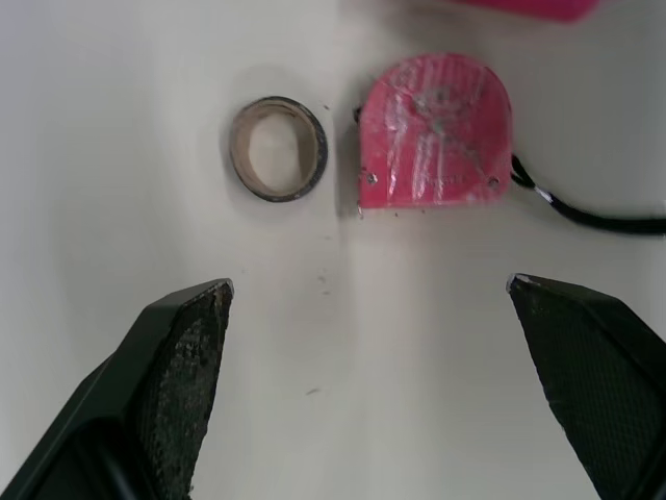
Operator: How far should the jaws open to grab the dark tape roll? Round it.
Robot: 4 centimetres
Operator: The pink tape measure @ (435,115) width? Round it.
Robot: 6 centimetres
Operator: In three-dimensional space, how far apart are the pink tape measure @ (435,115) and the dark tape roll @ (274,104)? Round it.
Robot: 6 centimetres
